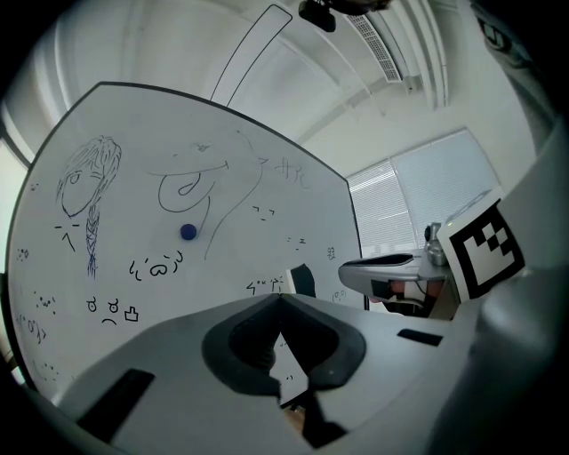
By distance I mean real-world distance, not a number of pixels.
how far between the point at x=192, y=260 and the point at x=181, y=205
=> about 0.106 m
i need the depth for the point at x=244, y=273
=> about 0.262 m
Give the depth of the point at x=298, y=257 relative to the camera.
=> about 0.363 m
Of the point at x=272, y=116 and the point at x=192, y=260, which has the smaller depth?
=> the point at x=192, y=260
